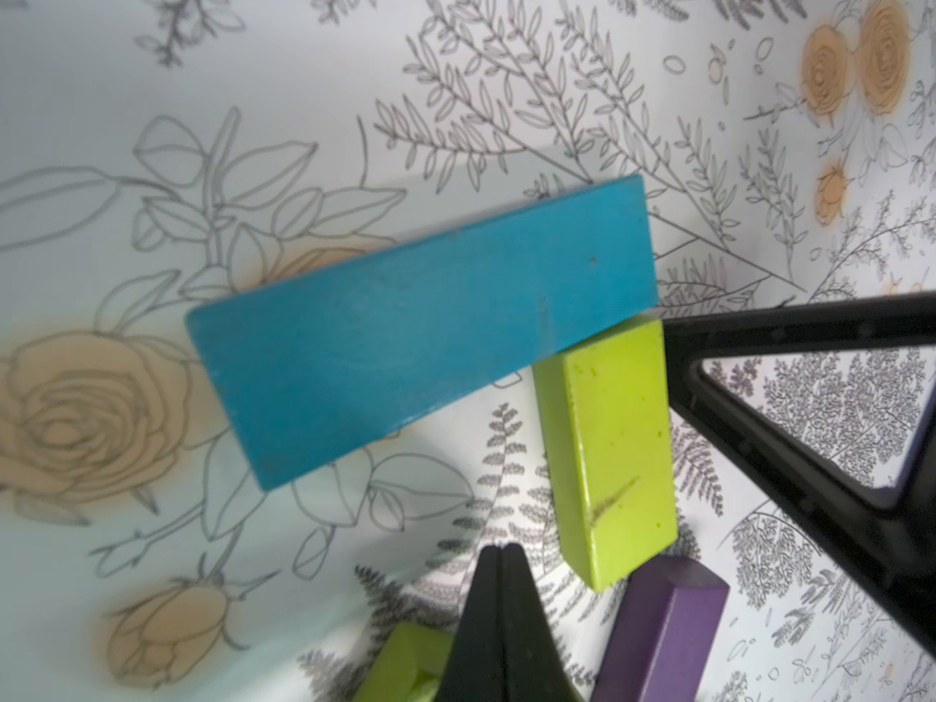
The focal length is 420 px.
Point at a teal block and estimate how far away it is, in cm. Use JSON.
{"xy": [422, 329], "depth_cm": 7.4}
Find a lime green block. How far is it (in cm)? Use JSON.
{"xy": [606, 447], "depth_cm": 9.8}
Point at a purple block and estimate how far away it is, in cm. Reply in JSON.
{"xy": [660, 635], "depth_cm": 11.8}
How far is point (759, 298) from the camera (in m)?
0.143
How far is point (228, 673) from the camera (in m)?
0.081
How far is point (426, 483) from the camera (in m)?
0.094
